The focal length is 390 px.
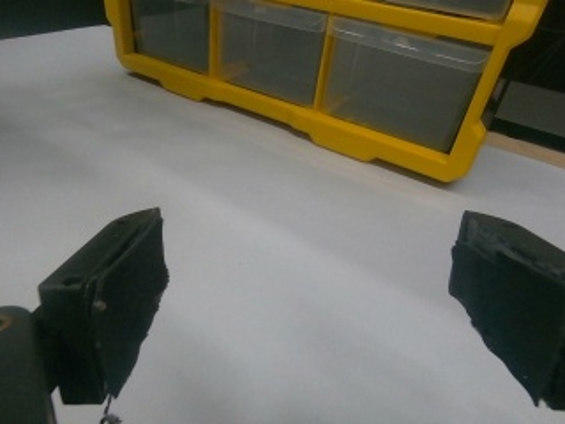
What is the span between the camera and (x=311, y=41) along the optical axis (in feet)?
1.037

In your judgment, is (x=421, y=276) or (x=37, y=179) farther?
(x=37, y=179)

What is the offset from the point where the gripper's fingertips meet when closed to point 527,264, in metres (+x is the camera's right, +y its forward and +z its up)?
(0.040, -0.040, -0.003)

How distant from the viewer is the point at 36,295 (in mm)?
184

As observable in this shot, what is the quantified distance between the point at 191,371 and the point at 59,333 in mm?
111

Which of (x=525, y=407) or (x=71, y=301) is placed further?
(x=525, y=407)

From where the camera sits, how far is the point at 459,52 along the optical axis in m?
0.260

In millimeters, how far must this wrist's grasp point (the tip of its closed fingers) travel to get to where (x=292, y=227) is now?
139

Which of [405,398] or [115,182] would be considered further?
[115,182]

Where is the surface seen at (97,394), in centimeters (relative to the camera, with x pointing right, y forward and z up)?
(-3.3, 6.8, -3.3)

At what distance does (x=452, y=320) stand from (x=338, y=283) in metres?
0.062

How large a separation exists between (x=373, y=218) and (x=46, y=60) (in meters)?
0.441

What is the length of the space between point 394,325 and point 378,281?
0.030 meters

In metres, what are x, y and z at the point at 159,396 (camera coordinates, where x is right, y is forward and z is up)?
(-0.050, 0.154, -0.075)

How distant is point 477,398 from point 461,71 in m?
0.207

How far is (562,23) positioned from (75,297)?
1450mm

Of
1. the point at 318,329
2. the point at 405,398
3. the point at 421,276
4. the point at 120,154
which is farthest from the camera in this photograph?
the point at 120,154

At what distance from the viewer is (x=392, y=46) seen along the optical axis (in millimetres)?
279

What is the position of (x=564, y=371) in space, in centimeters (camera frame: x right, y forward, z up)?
(4.8, 6.7, -2.7)

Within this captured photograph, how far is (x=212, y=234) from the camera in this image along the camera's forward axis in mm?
237

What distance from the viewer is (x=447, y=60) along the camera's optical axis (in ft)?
0.867

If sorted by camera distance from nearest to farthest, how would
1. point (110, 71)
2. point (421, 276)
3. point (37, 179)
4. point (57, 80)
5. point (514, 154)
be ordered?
point (421, 276) < point (37, 179) < point (514, 154) < point (57, 80) < point (110, 71)

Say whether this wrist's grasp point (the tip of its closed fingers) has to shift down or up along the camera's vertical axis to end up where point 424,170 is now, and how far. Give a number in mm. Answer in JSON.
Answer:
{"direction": "up", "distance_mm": 39}

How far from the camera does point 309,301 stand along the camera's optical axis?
203 mm

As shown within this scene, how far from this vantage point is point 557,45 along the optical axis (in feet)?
3.775

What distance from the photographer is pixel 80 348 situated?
0.214 feet

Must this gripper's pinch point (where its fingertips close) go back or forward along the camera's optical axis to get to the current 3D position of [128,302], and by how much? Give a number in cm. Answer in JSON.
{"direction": "back", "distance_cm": 3.6}
